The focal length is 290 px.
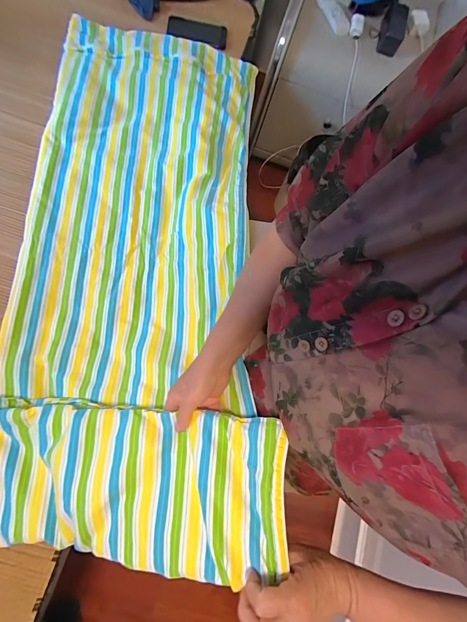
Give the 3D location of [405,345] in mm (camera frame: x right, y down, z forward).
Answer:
(121, 25, 219)

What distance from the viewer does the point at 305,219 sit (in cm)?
34.4

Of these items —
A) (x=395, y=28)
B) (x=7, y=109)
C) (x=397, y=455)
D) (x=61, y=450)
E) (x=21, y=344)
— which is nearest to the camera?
(x=397, y=455)

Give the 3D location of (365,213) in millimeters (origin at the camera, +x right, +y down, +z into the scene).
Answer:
(103, -77, 245)

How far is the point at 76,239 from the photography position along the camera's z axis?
59.1 centimetres

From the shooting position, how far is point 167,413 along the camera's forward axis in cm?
42.4

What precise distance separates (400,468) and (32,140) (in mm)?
909

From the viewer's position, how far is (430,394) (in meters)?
0.212

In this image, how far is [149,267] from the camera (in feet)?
2.022

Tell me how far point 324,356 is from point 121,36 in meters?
1.005

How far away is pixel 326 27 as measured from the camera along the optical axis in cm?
88.5

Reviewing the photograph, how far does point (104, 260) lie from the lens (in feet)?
1.960

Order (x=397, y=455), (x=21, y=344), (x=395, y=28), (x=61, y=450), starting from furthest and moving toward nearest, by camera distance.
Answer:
(x=395, y=28)
(x=21, y=344)
(x=61, y=450)
(x=397, y=455)

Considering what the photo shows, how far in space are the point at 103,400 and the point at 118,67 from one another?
2.670ft

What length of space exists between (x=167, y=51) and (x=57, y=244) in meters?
0.589

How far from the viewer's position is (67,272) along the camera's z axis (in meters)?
0.575

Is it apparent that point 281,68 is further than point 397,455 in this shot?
Yes

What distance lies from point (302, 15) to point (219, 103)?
16.38 inches

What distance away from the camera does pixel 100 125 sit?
27.31 inches

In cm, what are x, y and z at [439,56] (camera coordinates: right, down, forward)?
(13.2, -16.5, 20.8)

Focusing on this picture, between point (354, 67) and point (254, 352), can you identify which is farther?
point (354, 67)

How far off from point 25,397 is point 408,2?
1.446 m

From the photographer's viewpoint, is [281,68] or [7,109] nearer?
[7,109]
